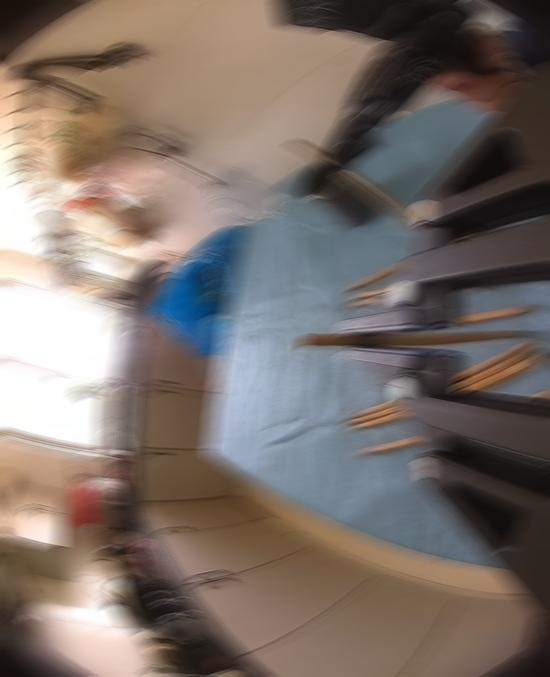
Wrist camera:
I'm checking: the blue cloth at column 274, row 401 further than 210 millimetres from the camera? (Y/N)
Y
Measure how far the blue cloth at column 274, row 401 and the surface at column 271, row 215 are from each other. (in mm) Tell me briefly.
I get 445 millimetres.
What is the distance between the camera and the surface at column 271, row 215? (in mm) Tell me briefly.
Roughly 595 millimetres from the viewpoint.
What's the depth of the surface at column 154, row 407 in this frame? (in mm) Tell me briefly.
1302 millimetres from the camera.
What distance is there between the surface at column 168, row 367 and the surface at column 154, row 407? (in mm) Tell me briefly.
I'd say 251 millimetres.
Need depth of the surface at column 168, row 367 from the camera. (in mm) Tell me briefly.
Looks like 1388 millimetres.
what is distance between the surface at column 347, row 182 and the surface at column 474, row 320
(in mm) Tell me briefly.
I get 242 millimetres.
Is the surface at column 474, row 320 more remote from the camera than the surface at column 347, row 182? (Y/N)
N
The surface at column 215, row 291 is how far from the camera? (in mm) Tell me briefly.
Close to 908 millimetres.
